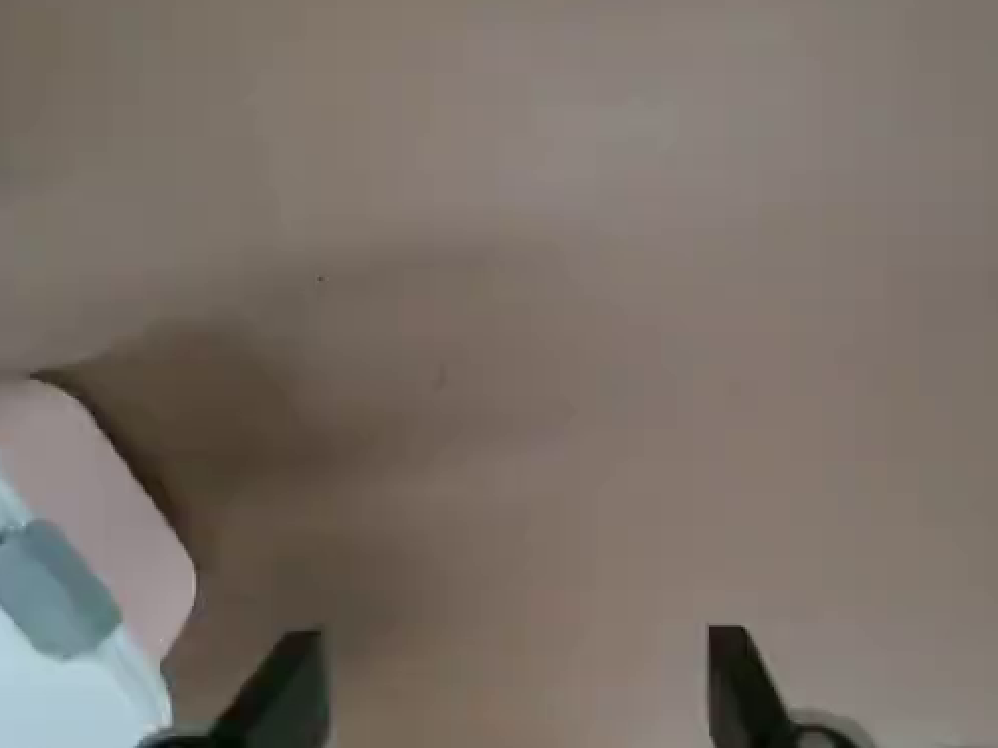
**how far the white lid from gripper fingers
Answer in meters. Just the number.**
0.358

